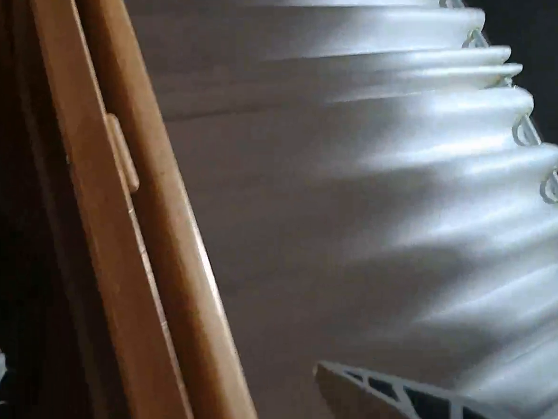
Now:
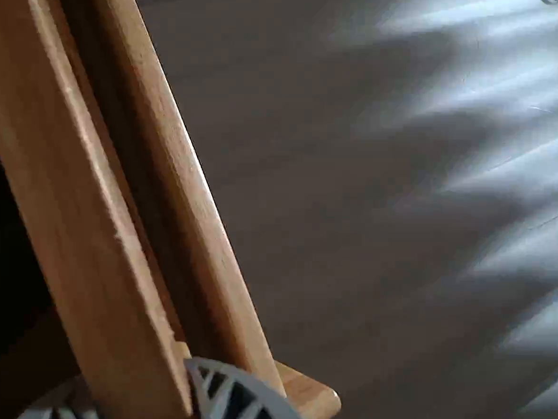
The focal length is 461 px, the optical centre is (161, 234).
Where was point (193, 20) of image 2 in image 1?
[188, 139]
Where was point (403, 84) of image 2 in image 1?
[382, 216]
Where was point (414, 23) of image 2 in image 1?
[397, 160]
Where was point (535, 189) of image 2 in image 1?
[509, 323]
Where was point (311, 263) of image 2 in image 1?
[288, 387]
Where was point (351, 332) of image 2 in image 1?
out of view
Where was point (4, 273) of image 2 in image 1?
out of view
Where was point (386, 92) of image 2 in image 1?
[366, 223]
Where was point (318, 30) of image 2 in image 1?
[304, 160]
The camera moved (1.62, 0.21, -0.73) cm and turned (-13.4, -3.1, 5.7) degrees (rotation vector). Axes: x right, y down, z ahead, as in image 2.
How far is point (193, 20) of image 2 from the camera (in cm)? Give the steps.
Match in image 1: (188, 139)
Lens distortion: small
Corrected for the turn = (188, 139) rotated by (13.4, 3.1, -5.7) degrees = (200, 14)
Shift in x = 200 - 193 = 7 px, too small to triangulate
Estimated depth ≈ 111.0 cm
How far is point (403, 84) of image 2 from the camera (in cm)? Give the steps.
Match in image 1: (382, 216)
Lens distortion: too large to triangulate
Estimated depth ≈ 119.6 cm
